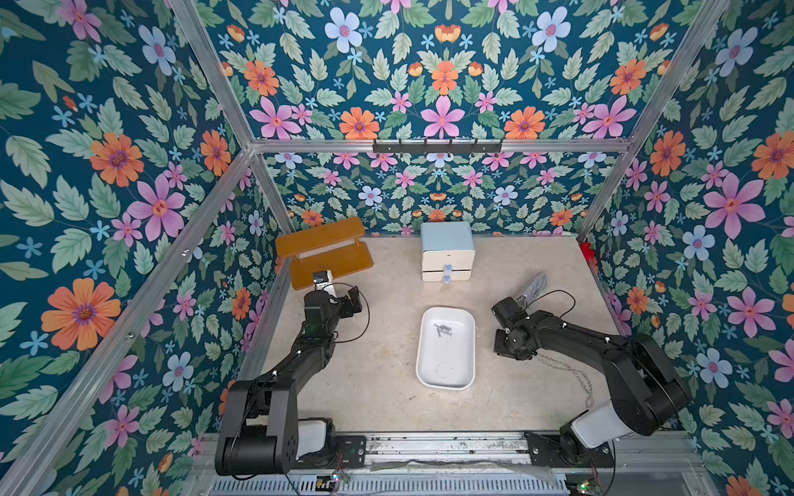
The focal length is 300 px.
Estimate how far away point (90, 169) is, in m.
0.523
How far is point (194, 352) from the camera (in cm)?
76.1
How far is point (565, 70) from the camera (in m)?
0.804
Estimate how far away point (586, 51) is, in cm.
76.5
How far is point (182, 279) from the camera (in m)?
0.720
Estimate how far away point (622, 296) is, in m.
1.033
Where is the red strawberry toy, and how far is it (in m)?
(588, 253), 1.182 m
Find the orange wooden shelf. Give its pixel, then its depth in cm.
(357, 257), 116.1 cm
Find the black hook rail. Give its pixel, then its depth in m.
(400, 147), 0.933 m
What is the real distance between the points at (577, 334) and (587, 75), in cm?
69.6
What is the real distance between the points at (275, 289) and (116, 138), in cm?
64.7
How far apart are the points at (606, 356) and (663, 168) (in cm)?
68.2
